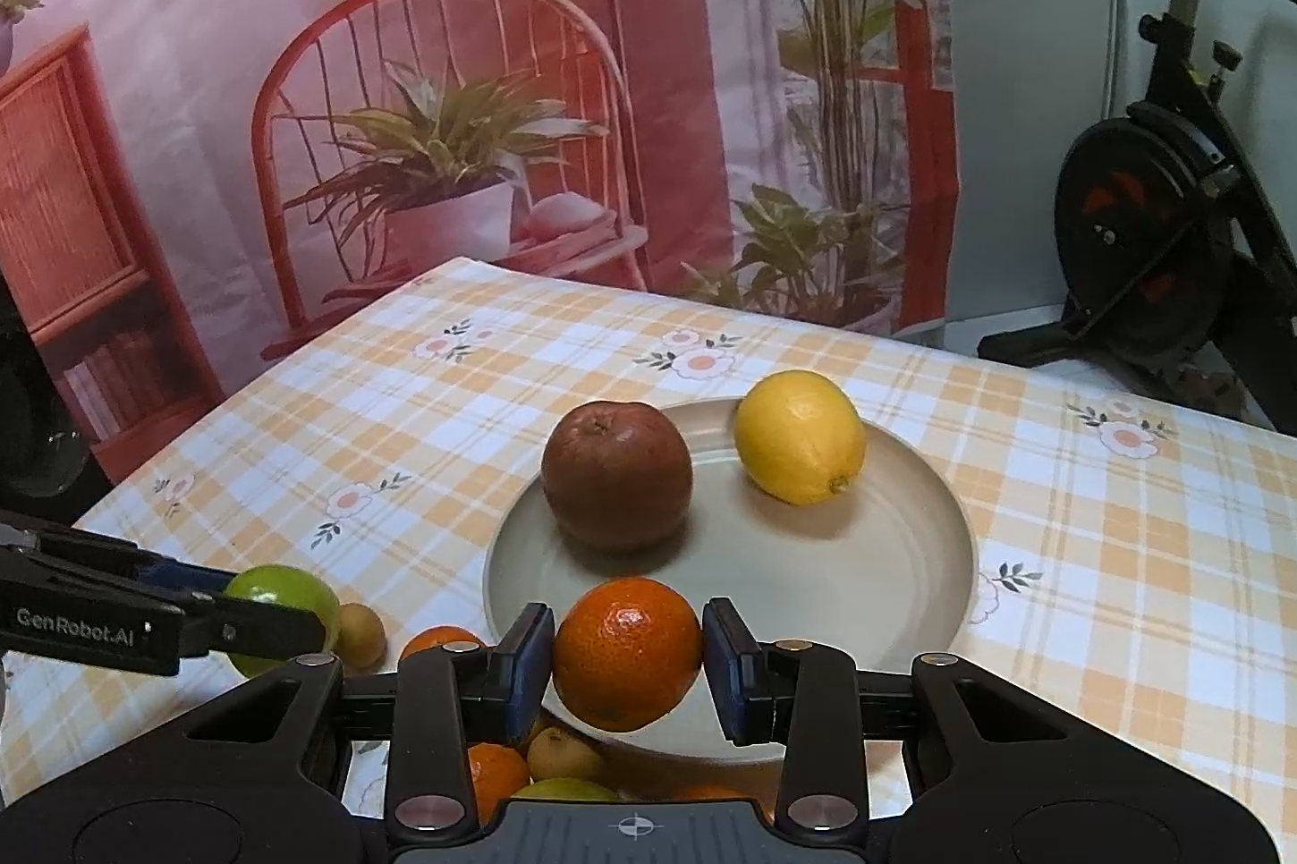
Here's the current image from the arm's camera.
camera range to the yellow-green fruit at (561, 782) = 175mm.
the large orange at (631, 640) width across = 30mm.
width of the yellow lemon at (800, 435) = 55mm.
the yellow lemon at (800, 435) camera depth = 273mm.
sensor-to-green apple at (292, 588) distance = 219mm.
